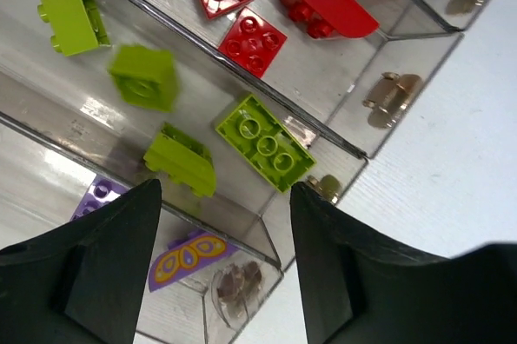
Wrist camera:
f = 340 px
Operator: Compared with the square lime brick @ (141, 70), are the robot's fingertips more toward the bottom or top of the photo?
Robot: bottom
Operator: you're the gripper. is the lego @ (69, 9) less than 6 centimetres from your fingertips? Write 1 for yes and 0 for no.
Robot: 0
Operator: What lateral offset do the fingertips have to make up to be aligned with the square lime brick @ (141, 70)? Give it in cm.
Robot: left 4.6
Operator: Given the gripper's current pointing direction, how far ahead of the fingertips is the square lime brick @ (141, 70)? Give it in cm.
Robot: 6.9
